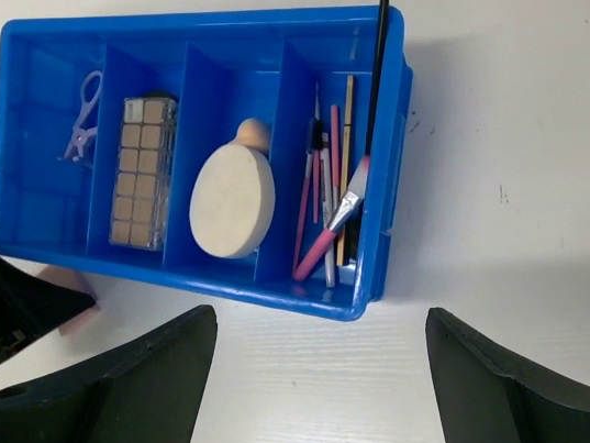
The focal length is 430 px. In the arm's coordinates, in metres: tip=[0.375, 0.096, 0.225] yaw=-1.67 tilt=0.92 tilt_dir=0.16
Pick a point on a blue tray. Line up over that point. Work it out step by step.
Blue tray: at (234, 66)
Spot straight below the gripper: (415, 287)
Gap right in the picture ≈ -0.150 m
Gap up in the picture ≈ 0.189 m
Picture right, in the arm's axes = (cos(yaw), sin(yaw)) = (cos(-1.67), sin(-1.67)) = (-0.099, -0.995)
Picture up, in the arm's axes = (-sin(yaw), cos(yaw)) = (0.995, -0.099)
Move = gap right × picture right + gap up × picture up = -0.150 × (-0.099, -0.995) + 0.189 × (0.995, -0.099) = (0.203, 0.131) m
Goal = tip + move = (0.375, 0.096) + (0.203, 0.131) = (0.578, 0.227) m
Length of the move = √(0.203² + 0.131²) = 0.242 m
Lined up before the move (within 0.02 m)? 0.242 ≥ 0.02, so no
